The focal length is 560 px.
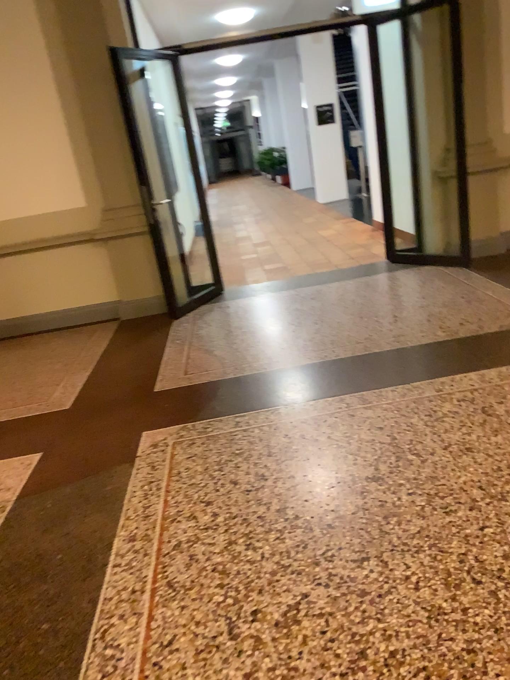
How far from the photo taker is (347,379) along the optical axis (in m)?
3.21

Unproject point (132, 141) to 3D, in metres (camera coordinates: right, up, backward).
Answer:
(-1.03, 1.63, -4.78)

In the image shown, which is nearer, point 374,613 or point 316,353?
point 374,613

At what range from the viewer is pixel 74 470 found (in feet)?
9.13

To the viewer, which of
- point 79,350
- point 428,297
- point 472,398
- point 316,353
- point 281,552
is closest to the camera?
point 281,552

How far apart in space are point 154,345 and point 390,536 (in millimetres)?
2924

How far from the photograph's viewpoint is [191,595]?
6.09 ft

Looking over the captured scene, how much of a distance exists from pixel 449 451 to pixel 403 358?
1.04 meters

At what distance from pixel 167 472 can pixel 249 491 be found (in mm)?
450

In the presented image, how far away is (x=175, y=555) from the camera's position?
2055mm

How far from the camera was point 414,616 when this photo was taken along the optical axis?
163 centimetres

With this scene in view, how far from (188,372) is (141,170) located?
206cm

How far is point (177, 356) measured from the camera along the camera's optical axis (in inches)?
162

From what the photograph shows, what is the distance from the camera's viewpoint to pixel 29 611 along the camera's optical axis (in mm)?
1919

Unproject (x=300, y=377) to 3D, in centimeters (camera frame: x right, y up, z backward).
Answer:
(28, -27, -336)

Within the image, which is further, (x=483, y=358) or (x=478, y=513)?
(x=483, y=358)

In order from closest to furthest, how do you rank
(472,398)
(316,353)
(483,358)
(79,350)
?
1. (472,398)
2. (483,358)
3. (316,353)
4. (79,350)

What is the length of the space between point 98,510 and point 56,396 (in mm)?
1563

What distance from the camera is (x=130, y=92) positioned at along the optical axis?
4.72 meters

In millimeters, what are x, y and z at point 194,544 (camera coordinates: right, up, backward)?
(-223, -790, -2096)

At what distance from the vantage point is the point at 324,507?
2.17 m

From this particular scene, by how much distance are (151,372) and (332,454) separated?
1772 millimetres

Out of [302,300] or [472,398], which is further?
[302,300]
